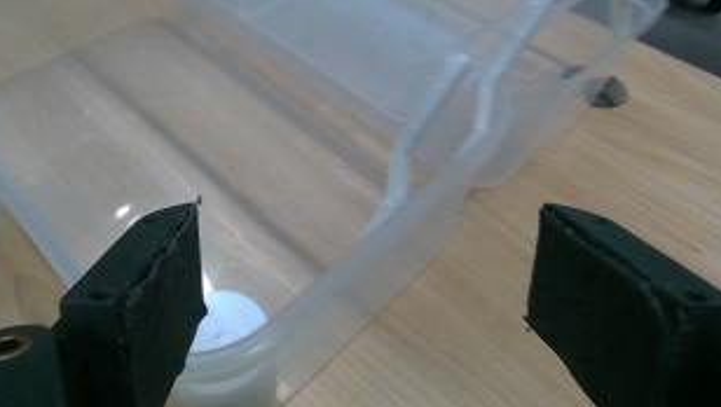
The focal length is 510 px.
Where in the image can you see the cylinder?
(225, 328)

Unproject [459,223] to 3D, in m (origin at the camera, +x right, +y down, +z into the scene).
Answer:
(0.058, 0.012, 0.303)

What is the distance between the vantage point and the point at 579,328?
8.8cm

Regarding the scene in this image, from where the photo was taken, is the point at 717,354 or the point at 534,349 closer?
the point at 717,354

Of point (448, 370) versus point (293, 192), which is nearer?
point (448, 370)

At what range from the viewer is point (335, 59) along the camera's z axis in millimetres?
382

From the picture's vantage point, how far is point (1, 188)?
171mm

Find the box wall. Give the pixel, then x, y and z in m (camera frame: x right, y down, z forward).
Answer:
(378, 239), at (0.006, 0.013, 0.177)

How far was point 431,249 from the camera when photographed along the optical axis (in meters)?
0.289

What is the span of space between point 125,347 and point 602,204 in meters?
0.315

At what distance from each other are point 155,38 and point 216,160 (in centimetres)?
13.9

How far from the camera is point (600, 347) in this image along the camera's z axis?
0.083 m

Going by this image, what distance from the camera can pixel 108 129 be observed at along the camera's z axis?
0.321 m

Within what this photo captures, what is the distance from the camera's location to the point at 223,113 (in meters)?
0.340

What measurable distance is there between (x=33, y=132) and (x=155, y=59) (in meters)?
0.101

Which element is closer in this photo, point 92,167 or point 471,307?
point 471,307

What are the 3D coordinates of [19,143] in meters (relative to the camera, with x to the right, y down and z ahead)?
(-0.217, -0.038, 0.306)

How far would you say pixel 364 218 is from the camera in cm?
29.9

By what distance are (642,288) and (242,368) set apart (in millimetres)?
110
